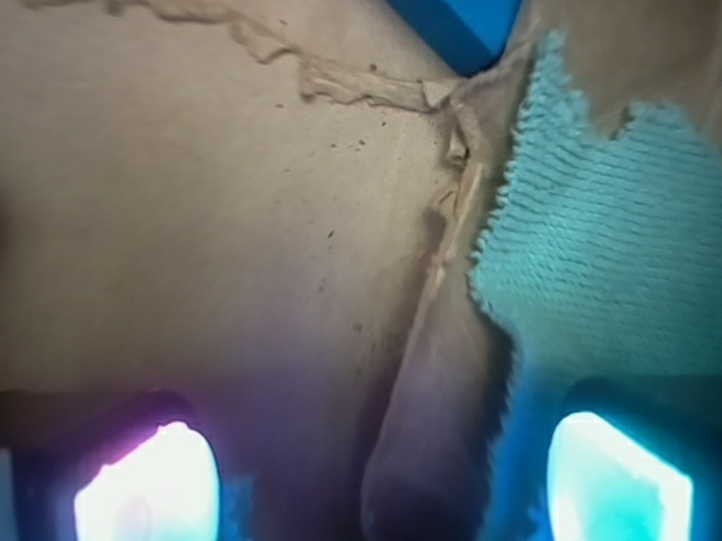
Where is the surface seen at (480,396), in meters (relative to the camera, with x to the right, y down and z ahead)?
(0.023, 0.024, 0.091)

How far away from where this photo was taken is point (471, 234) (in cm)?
8.4

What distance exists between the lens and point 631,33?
0.081m

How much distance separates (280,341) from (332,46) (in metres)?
0.053

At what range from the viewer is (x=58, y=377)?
0.255 feet

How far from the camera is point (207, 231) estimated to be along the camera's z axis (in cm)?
8.1

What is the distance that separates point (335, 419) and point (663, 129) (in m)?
0.083

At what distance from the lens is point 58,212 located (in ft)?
0.244

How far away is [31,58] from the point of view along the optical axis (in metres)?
0.069

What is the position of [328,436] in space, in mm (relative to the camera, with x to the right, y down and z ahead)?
(-6, 32, 92)

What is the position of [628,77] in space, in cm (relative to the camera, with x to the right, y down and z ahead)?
(4.9, -3.6, 8.4)

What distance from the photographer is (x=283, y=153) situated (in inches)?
3.26

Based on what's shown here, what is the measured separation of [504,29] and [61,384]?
0.301ft

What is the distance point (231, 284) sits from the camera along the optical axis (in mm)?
84

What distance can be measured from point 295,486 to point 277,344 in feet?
0.094

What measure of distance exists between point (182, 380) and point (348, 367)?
3.0 cm

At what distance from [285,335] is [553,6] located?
71mm

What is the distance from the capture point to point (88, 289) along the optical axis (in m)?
0.077
